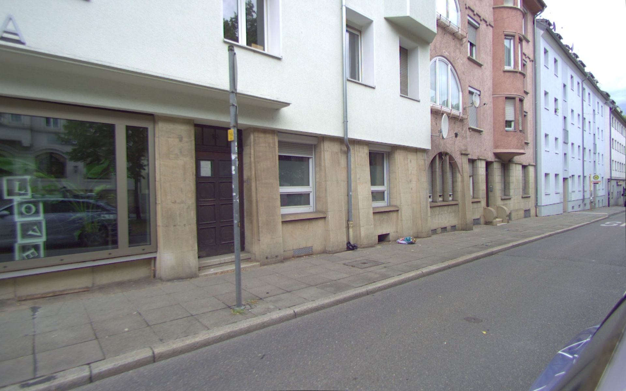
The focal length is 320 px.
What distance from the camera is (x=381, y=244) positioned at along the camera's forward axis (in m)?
9.30

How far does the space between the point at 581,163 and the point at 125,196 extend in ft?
121

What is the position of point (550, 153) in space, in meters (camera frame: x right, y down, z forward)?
(17.05, -2.58, 22.81)

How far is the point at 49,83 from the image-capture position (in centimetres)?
453

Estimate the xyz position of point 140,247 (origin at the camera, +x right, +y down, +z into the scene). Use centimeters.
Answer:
(-281, 90, 540)

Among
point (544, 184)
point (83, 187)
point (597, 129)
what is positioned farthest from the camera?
point (597, 129)

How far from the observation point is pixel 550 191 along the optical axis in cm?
2324

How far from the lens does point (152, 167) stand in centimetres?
556

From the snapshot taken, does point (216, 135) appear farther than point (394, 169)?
No

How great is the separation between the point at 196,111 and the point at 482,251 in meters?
7.63

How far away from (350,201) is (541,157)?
19.8 meters

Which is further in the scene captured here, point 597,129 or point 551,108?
point 597,129

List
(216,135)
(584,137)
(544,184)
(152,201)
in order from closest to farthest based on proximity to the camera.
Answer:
(152,201), (216,135), (544,184), (584,137)

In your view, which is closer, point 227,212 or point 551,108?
point 227,212

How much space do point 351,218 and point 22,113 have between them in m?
6.85

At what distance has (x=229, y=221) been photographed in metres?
6.85

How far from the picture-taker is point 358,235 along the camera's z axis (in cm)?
897

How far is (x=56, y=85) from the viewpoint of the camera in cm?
457

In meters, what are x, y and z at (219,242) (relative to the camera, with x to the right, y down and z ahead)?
(-1.84, 1.01, 6.70)

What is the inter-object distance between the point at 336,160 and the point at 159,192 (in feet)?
14.5

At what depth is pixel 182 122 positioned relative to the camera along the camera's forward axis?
583 centimetres

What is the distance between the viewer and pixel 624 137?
47532 millimetres

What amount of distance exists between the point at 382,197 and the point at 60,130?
352 inches
